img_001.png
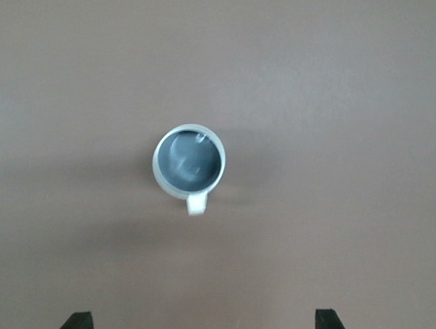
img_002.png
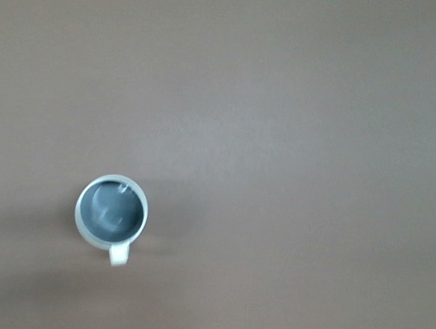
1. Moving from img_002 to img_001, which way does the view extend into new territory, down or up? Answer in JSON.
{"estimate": "down"}
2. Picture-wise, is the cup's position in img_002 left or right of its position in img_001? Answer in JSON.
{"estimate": "left"}
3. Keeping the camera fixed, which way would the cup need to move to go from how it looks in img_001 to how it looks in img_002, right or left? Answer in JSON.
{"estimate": "left"}
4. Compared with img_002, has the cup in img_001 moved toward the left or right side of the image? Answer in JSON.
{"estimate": "right"}
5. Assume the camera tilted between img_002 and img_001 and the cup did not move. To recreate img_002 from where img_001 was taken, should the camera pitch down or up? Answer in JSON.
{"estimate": "up"}
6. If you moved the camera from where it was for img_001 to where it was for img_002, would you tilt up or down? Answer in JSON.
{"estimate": "up"}
